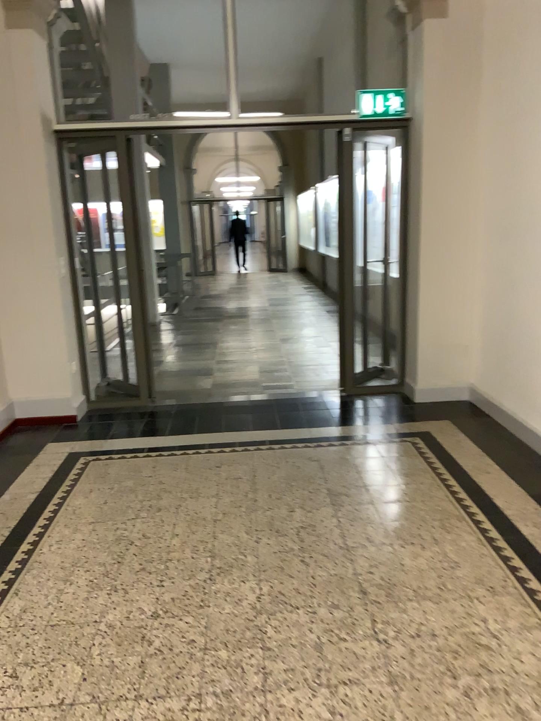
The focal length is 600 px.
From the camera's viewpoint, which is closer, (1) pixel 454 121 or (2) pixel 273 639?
(2) pixel 273 639

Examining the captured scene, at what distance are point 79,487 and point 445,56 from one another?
3.78m

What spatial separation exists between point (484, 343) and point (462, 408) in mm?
518

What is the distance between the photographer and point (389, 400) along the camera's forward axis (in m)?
4.78

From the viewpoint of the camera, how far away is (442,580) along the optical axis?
7.94ft

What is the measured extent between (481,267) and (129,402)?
2.96 m

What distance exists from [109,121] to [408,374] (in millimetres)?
3042

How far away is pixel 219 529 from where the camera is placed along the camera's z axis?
9.43 feet

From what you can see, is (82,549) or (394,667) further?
(82,549)

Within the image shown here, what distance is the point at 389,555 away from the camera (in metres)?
2.61

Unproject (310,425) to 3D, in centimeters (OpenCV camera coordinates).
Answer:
(28, 48, 433)

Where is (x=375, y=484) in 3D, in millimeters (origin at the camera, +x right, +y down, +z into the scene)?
(570, 697, 3318)

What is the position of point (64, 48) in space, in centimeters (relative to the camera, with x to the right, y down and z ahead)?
(-151, -227, 439)

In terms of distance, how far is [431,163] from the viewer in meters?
4.38

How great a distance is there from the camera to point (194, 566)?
2.58 meters

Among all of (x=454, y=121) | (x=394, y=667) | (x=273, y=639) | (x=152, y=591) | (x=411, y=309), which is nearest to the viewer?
(x=394, y=667)

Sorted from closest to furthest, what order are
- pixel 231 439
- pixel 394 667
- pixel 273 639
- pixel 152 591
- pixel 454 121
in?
pixel 394 667, pixel 273 639, pixel 152 591, pixel 231 439, pixel 454 121

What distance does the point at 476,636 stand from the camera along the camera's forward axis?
210 cm

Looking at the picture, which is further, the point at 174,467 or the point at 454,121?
the point at 454,121

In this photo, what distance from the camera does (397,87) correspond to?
4637mm

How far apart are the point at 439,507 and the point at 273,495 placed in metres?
0.86

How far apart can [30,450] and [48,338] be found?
0.92 meters

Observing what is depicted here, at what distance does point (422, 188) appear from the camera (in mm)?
4434
